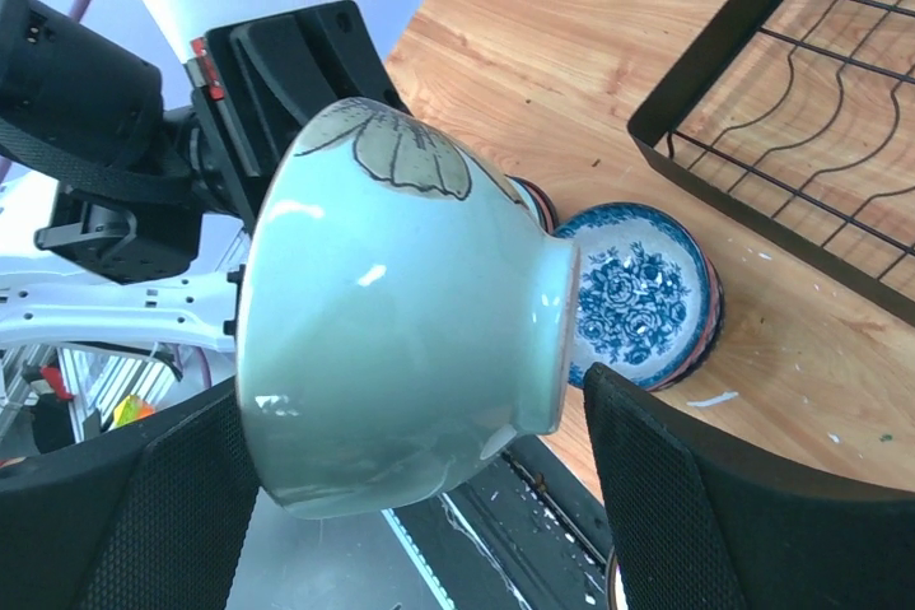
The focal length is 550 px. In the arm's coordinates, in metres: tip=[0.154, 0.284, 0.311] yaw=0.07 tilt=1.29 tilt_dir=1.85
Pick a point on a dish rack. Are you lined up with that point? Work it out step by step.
Dish rack: at (816, 120)
Spot straight below the gripper: (698, 453)
Error right in the picture ≈ 0.114 m
Error up in the picture ≈ 0.221 m
Picture right, in the arm's axes = (cos(yaw), sin(yaw)) = (cos(0.07), sin(0.07)) = (0.998, 0.070)
Picture up, in the arm's axes = (-sin(yaw), cos(yaw)) = (-0.070, 0.998)
Move = error right · picture right + error up · picture up = 0.114 · (0.998, 0.070) + 0.221 · (-0.070, 0.998) = (0.098, 0.229) m
Goal = tip + move = (0.154, 0.284) + (0.098, 0.229) = (0.252, 0.513) m
Length of the move = √(0.098² + 0.229²) = 0.249 m
Lined up (within 0.02 m)? 0.249 ≥ 0.02, so no
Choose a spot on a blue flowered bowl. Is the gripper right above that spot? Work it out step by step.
Blue flowered bowl: at (643, 290)
Spot straight below the gripper: (698, 453)
Error right in the picture ≈ -0.007 m
Error up in the picture ≈ 0.103 m
Picture right, in the arm's axes = (cos(yaw), sin(yaw)) = (cos(0.07), sin(0.07)) = (0.998, 0.070)
Picture up, in the arm's axes = (-sin(yaw), cos(yaw)) = (-0.070, 0.998)
Move = error right · picture right + error up · picture up = -0.007 · (0.998, 0.070) + 0.103 · (-0.070, 0.998) = (-0.014, 0.102) m
Goal = tip + move = (0.154, 0.284) + (-0.014, 0.102) = (0.140, 0.386) m
Length of the move = √((-0.014)² + 0.102²) = 0.103 m
Lined up (within 0.02 m)? 0.103 ≥ 0.02, so no
